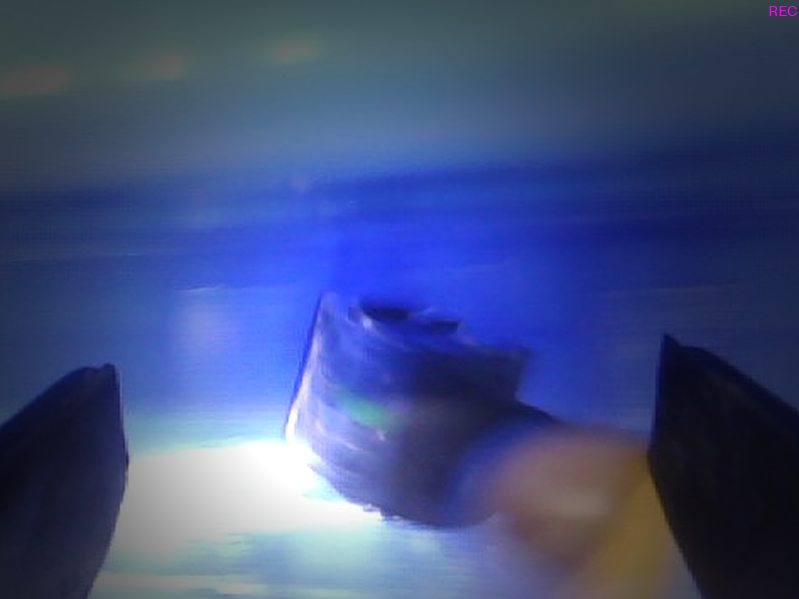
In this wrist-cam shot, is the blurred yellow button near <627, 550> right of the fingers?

Yes

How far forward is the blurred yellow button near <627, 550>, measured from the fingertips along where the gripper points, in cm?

Something like 2.1 centimetres.

